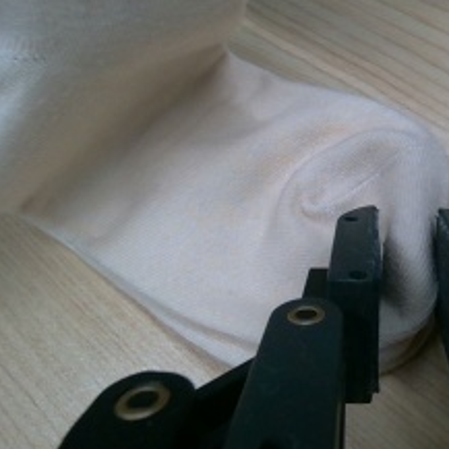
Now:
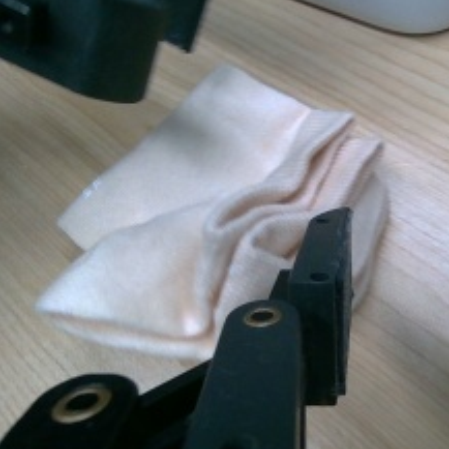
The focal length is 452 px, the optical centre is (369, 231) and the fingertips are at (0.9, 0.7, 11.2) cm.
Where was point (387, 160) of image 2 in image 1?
[433, 147]
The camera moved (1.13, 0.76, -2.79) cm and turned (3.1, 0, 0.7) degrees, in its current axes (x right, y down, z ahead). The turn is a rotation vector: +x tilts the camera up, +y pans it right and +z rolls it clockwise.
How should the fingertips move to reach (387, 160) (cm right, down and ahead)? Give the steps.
Match in image 1: (433, 147)
Lens distortion: small
Without the rotation = (433, 147) rotated by (-3.1, 0, -0.7) degrees = (432, 171)
Disparity in x = 432 - 387 = 45 px
Pixels from centre = 432 - 369 = 63 px
Depth = (focal length * move right - pixels from centre * move ahead) / disparity = (452 * 1.13 - 63 * (-2.79)) / 45 = (510.76 - (-175.77)) / 45 = 686.53 / 45 = 15.3 cm
Right of the camera = (x - centre x) * depth / focal length = (387 - 369) * 15.3 / 452 = 0.6 cm
Down from the camera = (y - centre y) * depth / focal length = (160 - 231) * 15.3 / 452 = -2.4 cm
From the fingertips = (right, down, depth) - fingertips = (0.6, -2.4, 15.3) - (0.9, 0.7, 11.2) = (-0.3, -3.1, 4.1) cm
Between the fingers? no
